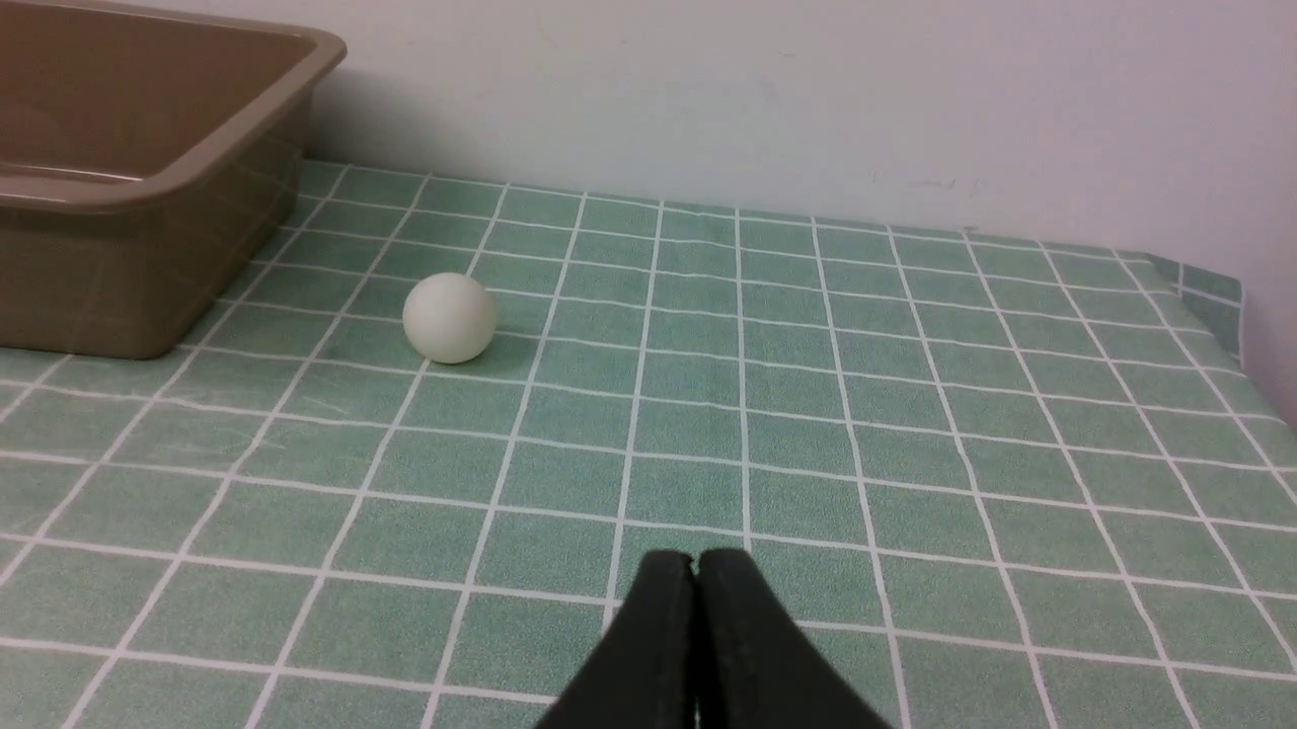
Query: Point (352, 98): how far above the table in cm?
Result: 4.1 cm
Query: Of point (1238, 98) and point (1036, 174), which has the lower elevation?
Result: point (1036, 174)
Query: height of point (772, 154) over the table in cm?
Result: 3.8 cm
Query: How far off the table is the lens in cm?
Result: 24.2 cm
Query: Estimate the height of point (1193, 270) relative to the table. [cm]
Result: 0.0 cm
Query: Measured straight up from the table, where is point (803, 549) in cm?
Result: 0.0 cm
